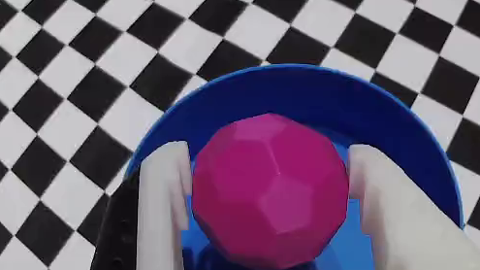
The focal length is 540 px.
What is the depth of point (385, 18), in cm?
22.8
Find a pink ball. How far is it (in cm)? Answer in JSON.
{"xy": [271, 186], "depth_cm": 11.0}
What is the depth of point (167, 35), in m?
0.22
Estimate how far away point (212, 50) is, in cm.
21.8
